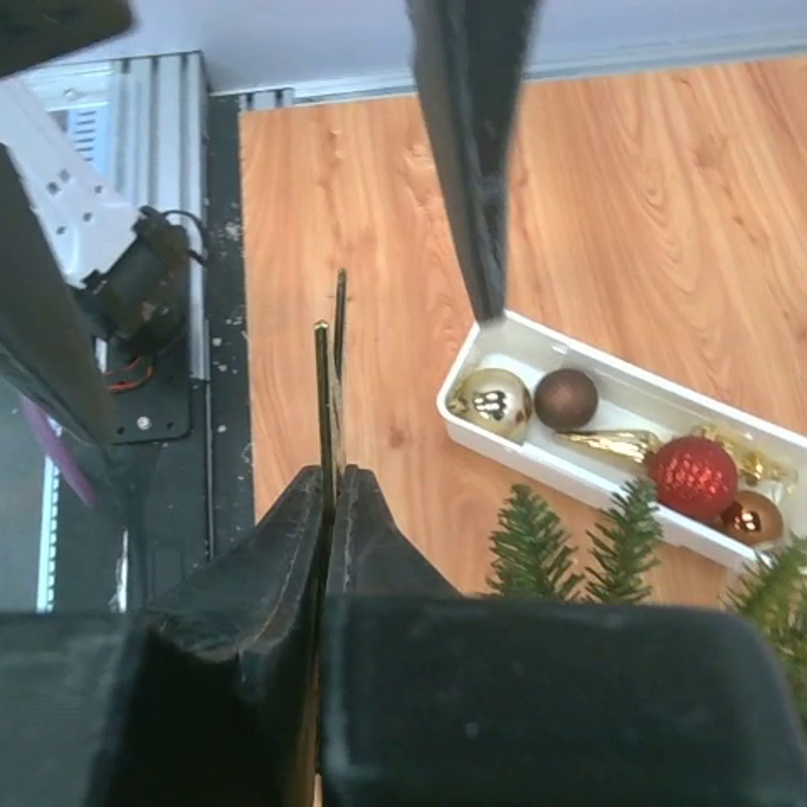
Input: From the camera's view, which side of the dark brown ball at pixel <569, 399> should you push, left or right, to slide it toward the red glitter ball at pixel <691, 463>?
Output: Left.
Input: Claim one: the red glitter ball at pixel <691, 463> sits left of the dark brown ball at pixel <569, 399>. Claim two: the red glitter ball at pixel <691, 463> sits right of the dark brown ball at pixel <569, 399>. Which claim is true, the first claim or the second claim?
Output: The second claim.
